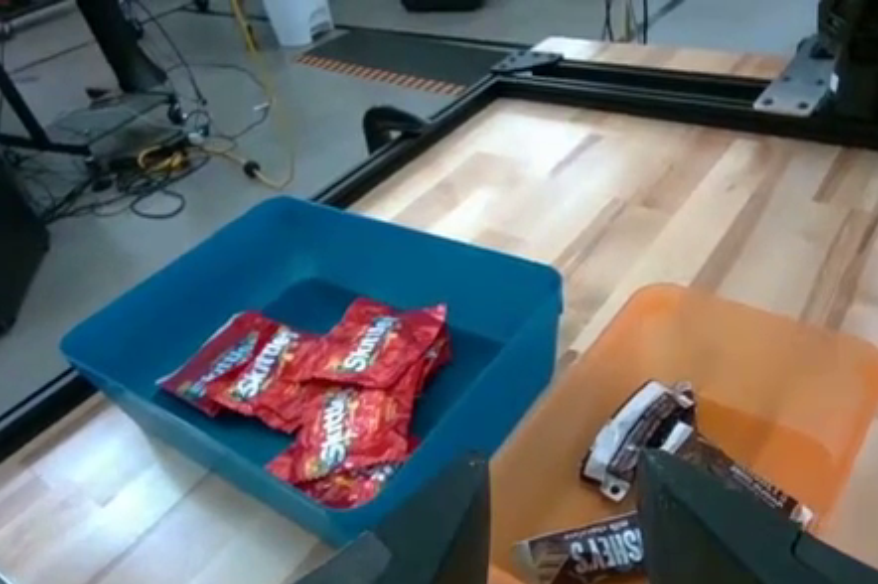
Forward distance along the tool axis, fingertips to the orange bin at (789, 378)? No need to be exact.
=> about 216 millimetres
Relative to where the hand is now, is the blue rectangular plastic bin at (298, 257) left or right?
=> left
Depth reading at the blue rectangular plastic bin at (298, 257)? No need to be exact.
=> about 496 millimetres
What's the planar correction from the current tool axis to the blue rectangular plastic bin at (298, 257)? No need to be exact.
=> left: 172 millimetres / down: 37 millimetres
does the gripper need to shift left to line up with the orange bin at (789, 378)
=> no
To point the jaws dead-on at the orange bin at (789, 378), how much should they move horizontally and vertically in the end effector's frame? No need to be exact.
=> right: 137 millimetres / down: 66 millimetres
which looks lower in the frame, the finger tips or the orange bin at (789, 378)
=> the finger tips
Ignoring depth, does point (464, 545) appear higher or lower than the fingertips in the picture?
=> lower
